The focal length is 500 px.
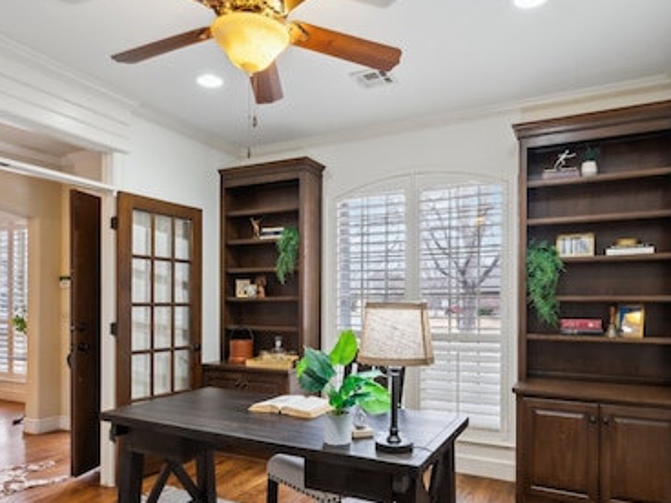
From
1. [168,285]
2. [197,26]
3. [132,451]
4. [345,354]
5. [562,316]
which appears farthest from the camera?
[168,285]

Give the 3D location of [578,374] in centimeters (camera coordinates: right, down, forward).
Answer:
(174, 89, 347)

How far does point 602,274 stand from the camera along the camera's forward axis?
3493 mm

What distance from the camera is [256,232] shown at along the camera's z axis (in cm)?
477

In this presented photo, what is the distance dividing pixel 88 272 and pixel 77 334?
0.49 m

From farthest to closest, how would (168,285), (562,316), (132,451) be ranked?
(168,285) → (562,316) → (132,451)

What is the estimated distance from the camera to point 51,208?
5428 mm

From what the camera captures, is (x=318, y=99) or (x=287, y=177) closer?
(x=318, y=99)

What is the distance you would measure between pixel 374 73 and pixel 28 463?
13.5ft

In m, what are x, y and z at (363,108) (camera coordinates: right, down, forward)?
(0.22, -1.09, 3.95)

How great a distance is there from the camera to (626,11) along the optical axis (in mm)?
2631

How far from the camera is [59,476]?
146 inches

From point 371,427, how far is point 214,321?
9.43ft

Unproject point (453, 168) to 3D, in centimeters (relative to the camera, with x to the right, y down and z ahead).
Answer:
(95, -65, 408)

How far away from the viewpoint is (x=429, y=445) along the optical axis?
6.06 feet

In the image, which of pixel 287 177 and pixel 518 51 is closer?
pixel 518 51

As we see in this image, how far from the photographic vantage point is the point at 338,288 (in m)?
4.46

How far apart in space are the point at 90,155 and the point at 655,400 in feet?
16.6

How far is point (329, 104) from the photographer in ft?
12.7

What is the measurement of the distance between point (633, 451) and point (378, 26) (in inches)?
111

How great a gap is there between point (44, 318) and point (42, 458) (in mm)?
1591

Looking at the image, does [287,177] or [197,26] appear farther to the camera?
[287,177]

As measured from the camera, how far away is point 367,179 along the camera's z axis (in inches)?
175
